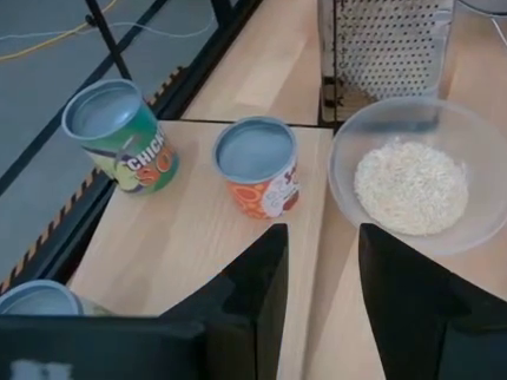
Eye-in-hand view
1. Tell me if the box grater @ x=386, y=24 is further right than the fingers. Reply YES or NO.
YES
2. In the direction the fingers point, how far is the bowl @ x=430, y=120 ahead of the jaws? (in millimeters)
Something like 275mm.
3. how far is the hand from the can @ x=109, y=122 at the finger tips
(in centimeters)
About 25.6cm from the can @ x=109, y=122.
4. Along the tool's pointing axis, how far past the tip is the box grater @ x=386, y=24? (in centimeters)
Roughly 24.3cm ahead of the tips.
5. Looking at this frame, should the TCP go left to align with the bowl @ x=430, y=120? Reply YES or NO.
NO
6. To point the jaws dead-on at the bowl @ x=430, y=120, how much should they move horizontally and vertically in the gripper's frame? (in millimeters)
In the gripper's frame, pointing the fingers straight at the bowl @ x=430, y=120 calls for a shift of 132mm right and 27mm down.
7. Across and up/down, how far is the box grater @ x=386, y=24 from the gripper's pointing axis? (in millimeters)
It's 72mm right and 62mm up in the gripper's frame.
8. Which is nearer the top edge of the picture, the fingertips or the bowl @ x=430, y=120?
The bowl @ x=430, y=120 is nearer the top of the picture than the fingertips.
